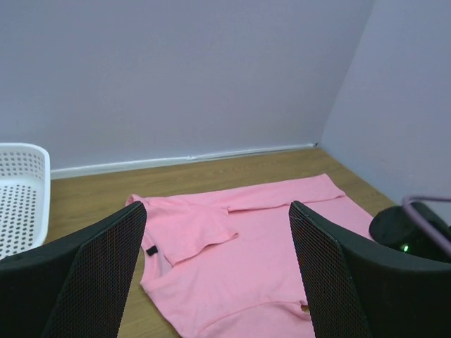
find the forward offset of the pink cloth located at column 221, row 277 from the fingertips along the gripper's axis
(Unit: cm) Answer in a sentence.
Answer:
The fingertips would draw level with the pink cloth located at column 221, row 277 after a forward move of 8.9 centimeters.
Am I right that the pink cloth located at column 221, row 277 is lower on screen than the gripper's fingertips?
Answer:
Yes.
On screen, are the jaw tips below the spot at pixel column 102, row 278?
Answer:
No.
